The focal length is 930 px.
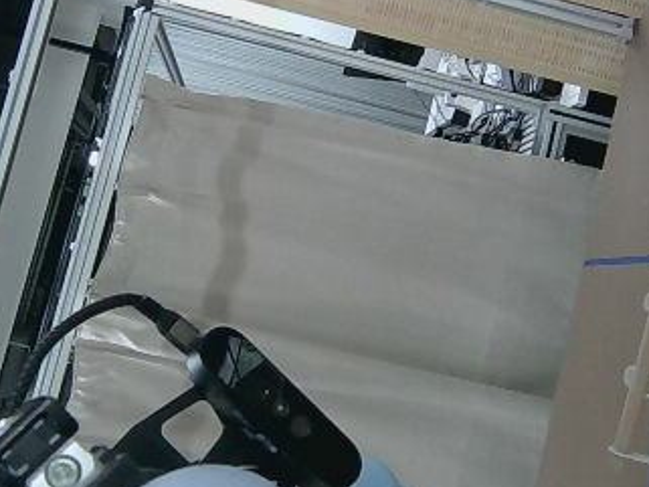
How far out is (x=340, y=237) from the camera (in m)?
2.038

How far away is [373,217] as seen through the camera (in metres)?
2.042

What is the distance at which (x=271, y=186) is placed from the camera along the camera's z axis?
6.696 feet

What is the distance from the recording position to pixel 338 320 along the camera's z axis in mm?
2027

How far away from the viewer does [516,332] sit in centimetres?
203.5

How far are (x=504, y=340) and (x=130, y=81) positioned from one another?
101.3 cm

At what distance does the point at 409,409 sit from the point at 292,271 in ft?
1.265

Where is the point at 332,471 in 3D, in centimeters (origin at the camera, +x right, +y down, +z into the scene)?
(0.3, 9.2, 38.2)

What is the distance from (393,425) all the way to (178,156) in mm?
741

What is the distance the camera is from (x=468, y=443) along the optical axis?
1994 millimetres

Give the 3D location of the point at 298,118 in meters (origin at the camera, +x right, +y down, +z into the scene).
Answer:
(-0.058, -0.277, 2.052)

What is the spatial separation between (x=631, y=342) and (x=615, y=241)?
0.200 m

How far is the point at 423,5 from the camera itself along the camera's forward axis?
1.935m

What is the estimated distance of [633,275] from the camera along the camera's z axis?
127.7cm

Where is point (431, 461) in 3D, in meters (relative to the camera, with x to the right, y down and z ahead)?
(0.227, 0.462, 1.992)

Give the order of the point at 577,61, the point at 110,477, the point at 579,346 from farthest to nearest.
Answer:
the point at 577,61, the point at 579,346, the point at 110,477

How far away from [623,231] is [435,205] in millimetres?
723

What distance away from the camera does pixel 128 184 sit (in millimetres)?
2025

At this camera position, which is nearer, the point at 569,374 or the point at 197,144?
the point at 569,374

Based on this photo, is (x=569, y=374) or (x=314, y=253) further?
(x=314, y=253)

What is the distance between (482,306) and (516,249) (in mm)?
145

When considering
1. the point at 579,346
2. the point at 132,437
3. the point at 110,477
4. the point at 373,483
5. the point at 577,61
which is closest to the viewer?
the point at 110,477

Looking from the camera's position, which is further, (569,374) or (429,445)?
(429,445)
